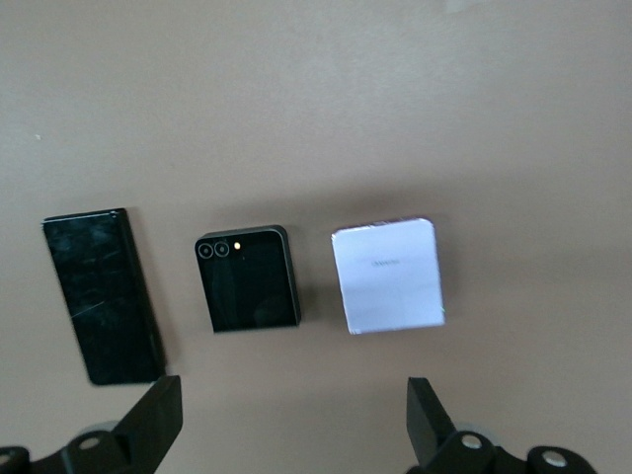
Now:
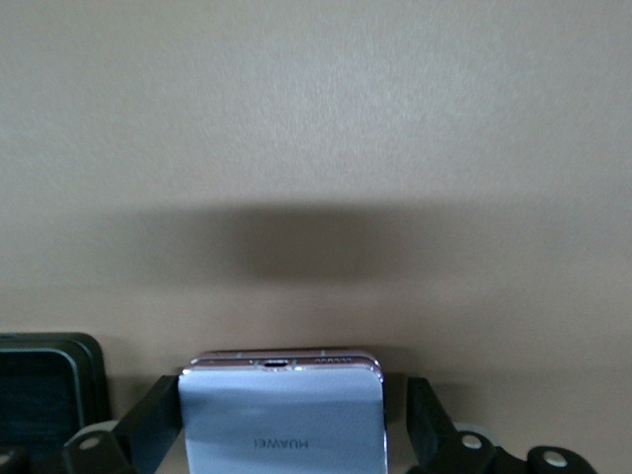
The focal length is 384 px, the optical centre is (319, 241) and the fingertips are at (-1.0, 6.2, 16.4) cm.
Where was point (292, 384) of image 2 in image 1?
[388, 233]
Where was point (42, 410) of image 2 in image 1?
[267, 260]
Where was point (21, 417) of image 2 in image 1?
[256, 264]
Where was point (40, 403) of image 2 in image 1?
[266, 256]
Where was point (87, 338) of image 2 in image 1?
[281, 227]
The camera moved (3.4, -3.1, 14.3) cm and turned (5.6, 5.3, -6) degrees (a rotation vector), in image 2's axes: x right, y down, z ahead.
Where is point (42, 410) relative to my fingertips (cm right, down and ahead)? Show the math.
Same point in image 1: (267, 260)
Lens distortion: small
Without the rotation = (267, 260) rotated by (-5.6, -5.3, 6) degrees = (226, 291)
Shift in x = 226 - 42 = 184 px
Pixels from centre = 226 - 319 = -93 px
Depth = (focal length · move right - pixels from centre · move ahead) / shift = (384 · 3.4 - (-93) · 14.3) / 184 = (1305.6 - (-1329.9)) / 184 = 2635.5 / 184 = 14.3 cm
Right of the camera = (x - centre x) · depth / focal length = (42 - 319) · 14.3 / 384 = -10.3 cm
Down from the camera = (y - centre y) · depth / focal length = (410 - 241) · 14.3 / 384 = 6.3 cm
Offset = (right, down, depth) - fingertips = (-10.3, 6.3, 14.3) - (-1.0, 6.2, 16.4) = (-9.3, 0.1, -2.1) cm
Is that point where the fingertips would close? no
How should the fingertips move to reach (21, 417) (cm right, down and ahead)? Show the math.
Same point in image 1: (256, 264)
Lens distortion: small
Without the rotation = (256, 264) rotated by (-5.6, -5.3, 6) degrees = (214, 294)
Shift in x = 214 - 21 = 193 px
Pixels from centre = 214 - 319 = -105 px
Depth = (focal length · move right - pixels from centre · move ahead) / shift = (384 · 3.4 - (-105) · 14.3) / 193 = (1305.6 - (-1501.5)) / 193 = 2807.1 / 193 = 14.5 cm
Right of the camera = (x - centre x) · depth / focal length = (21 - 319) · 14.5 / 384 = -11.3 cm
Down from the camera = (y - centre y) · depth / focal length = (417 - 241) · 14.5 / 384 = 6.6 cm
Offset = (right, down, depth) - fingertips = (-11.3, 6.6, 14.5) - (-1.0, 6.2, 16.4) = (-10.3, 0.4, -1.9) cm
Is that point where the fingertips would close? no
